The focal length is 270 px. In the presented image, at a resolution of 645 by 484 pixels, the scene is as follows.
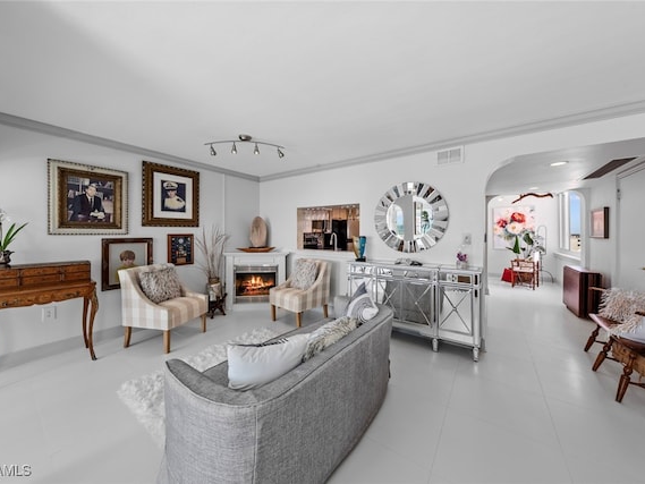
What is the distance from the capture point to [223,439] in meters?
1.04

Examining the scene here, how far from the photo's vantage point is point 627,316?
2579 millimetres

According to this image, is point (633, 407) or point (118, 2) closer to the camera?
point (118, 2)

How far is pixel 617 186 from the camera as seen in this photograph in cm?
407

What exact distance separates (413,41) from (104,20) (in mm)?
1735

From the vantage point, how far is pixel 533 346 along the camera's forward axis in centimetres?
329

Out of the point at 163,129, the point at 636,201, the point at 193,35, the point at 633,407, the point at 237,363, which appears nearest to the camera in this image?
the point at 237,363

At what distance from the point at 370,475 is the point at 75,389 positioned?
2.47 m

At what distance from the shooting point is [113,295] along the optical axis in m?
3.37

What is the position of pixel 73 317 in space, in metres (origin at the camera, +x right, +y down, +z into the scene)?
(-2.81, 0.86, 3.01)

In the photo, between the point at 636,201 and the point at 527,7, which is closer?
the point at 527,7

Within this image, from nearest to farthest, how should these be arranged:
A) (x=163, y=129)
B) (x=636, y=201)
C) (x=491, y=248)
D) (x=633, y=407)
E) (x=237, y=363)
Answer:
(x=237, y=363) < (x=633, y=407) < (x=163, y=129) < (x=636, y=201) < (x=491, y=248)

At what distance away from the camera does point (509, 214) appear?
7813 mm

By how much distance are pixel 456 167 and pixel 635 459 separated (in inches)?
109

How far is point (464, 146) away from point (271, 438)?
346cm

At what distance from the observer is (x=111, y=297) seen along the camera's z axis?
3.35 metres

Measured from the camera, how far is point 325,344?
1.59 m

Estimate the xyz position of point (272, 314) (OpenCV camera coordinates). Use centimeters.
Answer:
(-76, 110, 414)

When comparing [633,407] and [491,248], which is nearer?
[633,407]

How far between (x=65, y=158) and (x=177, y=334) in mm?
2398

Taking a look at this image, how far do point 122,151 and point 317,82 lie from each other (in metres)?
2.83

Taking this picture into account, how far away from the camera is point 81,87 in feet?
6.87

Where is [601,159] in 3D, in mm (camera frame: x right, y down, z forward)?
(3238, -962, 3276)
